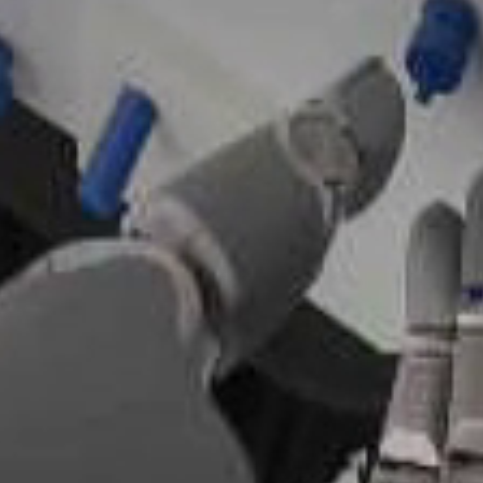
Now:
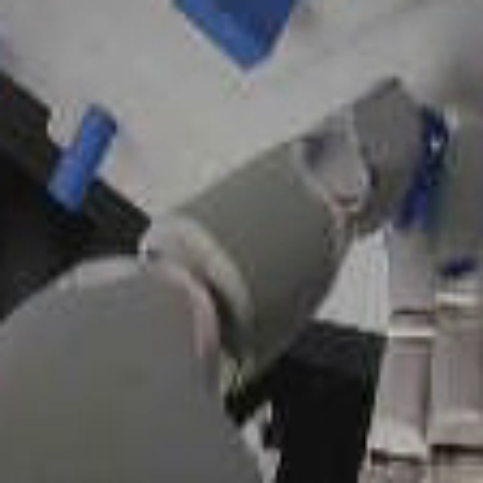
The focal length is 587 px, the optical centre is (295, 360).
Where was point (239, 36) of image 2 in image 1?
out of view
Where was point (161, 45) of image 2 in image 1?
out of view
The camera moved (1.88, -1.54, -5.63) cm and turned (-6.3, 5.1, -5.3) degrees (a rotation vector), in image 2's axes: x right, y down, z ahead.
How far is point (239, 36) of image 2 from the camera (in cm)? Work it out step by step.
In image 1: out of view, so can't triangulate
Depth by eye ~ 11.1 cm
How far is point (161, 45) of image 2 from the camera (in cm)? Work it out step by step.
In image 1: out of view, so can't triangulate
Depth by eye ~ 18.1 cm
